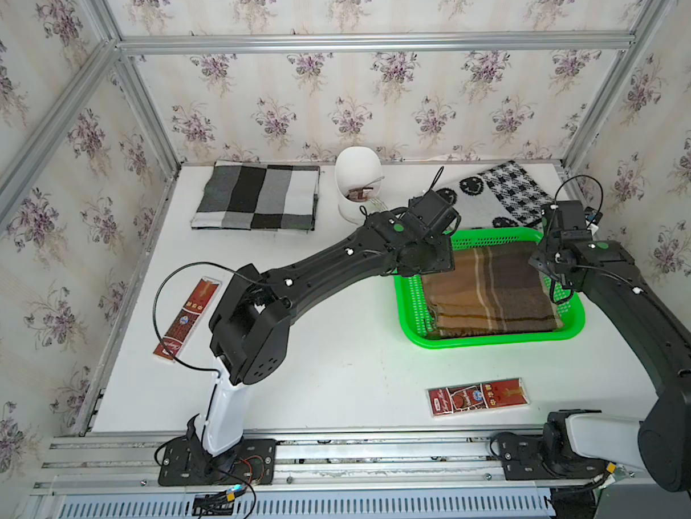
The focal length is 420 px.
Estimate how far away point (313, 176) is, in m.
1.18
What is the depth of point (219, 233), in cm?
107.5
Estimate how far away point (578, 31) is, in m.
0.98
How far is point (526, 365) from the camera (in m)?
0.85
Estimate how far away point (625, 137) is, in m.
1.04
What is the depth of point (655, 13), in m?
0.91
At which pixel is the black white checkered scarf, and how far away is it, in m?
(237, 196), 1.122 m
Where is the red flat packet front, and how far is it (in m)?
(504, 393), 0.809 m
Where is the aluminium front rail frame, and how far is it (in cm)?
(391, 487), 73.1 cm
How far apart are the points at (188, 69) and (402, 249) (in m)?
0.76
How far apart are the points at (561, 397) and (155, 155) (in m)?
1.17
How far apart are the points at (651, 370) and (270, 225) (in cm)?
82.5
